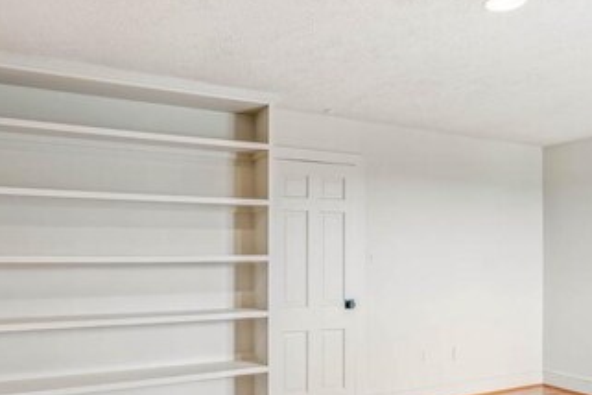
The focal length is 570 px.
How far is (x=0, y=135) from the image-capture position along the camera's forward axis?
3617 mm

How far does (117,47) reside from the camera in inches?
129

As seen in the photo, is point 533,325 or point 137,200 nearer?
point 137,200

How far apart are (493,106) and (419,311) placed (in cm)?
187

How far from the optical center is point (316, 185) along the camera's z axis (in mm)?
4674

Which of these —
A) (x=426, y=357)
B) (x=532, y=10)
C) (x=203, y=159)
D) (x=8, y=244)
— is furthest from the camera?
(x=426, y=357)

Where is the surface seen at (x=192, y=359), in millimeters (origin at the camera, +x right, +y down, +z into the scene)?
(-739, 1166, 4005)

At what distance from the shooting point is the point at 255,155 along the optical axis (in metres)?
4.27

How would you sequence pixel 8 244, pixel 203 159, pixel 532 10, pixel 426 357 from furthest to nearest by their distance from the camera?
pixel 426 357 > pixel 203 159 > pixel 8 244 > pixel 532 10

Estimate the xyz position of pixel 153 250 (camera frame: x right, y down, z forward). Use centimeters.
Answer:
(-98, 38, 397)

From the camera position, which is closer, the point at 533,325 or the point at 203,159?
the point at 203,159

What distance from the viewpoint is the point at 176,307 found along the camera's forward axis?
3989 millimetres

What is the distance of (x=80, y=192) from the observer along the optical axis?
11.5 feet

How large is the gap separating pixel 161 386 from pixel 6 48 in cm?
228

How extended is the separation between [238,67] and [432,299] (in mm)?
2793

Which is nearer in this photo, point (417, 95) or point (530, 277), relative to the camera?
point (417, 95)

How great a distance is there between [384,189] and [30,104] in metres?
2.78

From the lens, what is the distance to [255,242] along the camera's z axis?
4257 mm

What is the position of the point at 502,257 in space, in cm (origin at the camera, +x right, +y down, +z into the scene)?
(205, 61, 554)

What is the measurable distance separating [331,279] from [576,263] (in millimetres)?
2589

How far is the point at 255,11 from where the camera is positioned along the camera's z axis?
2.81 metres

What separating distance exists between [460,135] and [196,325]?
304 cm

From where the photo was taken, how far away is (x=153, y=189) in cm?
403
